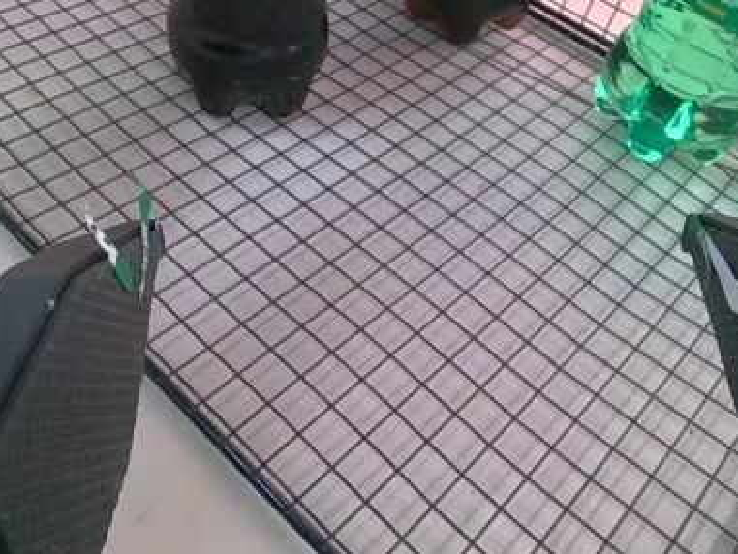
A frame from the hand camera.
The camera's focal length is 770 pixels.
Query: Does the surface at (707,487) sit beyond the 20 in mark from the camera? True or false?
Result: false
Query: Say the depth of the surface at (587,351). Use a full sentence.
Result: The camera is separated from the surface at (587,351) by 25.3 cm.
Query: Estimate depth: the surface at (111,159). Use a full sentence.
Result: Relative to the camera, the surface at (111,159) sits at a depth of 27.3 cm.
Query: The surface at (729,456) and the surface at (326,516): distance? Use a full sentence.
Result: From the surface at (729,456) to the surface at (326,516) it is 12.3 cm.
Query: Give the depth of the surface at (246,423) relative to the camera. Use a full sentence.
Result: Looking through the camera, the surface at (246,423) is about 21.6 cm away.
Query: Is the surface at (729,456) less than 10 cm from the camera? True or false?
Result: false
